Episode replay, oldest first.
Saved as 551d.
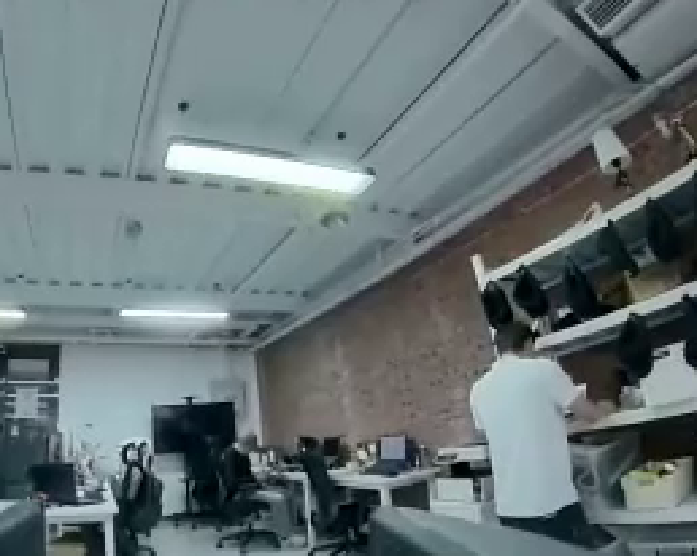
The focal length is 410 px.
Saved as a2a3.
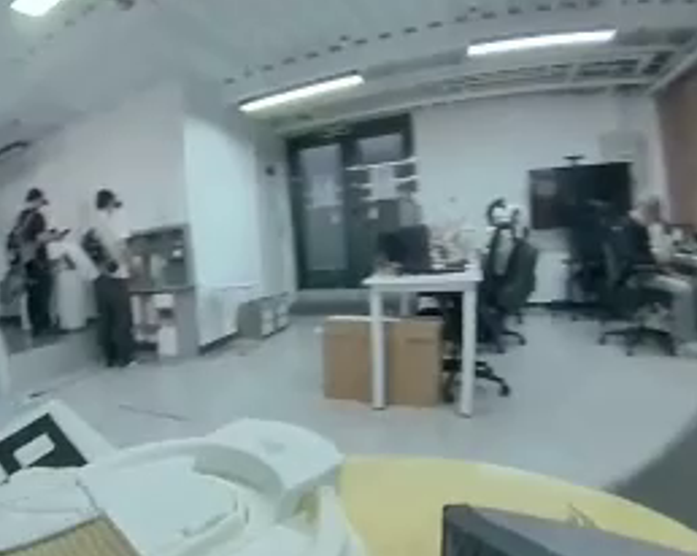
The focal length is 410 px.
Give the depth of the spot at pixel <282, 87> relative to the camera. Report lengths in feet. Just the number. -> 13.8
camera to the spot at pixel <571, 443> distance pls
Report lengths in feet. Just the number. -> 6.8
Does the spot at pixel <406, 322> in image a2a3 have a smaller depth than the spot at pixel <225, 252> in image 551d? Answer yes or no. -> yes
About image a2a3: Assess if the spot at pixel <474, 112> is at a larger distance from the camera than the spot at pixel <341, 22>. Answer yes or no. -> yes
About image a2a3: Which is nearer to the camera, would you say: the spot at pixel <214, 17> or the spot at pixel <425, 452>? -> spot at pixel <425, 452>
